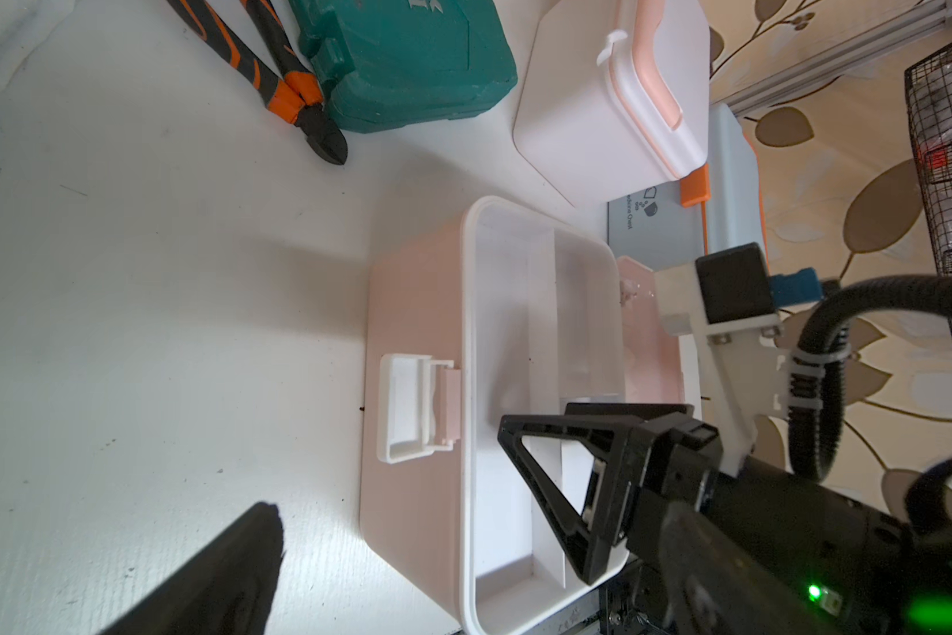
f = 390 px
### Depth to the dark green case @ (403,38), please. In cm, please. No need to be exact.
~29 cm

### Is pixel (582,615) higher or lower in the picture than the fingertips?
Lower

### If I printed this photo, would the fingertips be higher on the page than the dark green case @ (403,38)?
No

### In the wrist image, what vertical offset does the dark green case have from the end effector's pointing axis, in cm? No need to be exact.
Up 12 cm

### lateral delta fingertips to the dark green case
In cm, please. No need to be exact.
Left 5 cm

